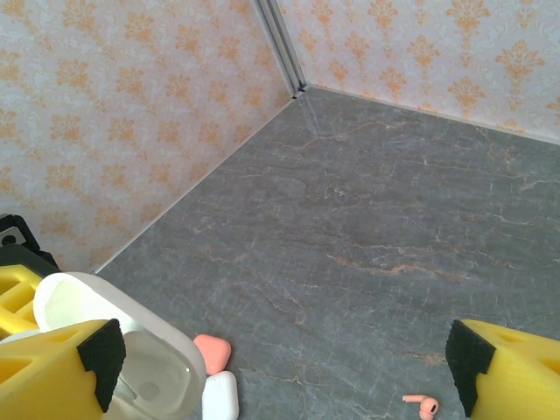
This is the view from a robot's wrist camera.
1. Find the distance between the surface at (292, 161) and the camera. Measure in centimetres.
It's roughly 65.6 centimetres from the lens.
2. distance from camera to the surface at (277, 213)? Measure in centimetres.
It's 58.2 centimetres away.
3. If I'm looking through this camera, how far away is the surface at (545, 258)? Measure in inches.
That's 14.8 inches.
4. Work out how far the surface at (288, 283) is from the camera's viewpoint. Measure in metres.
0.483 metres or so.
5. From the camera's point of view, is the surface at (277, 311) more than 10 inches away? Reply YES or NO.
YES
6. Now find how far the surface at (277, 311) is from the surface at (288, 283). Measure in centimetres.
Looks like 4.2 centimetres.
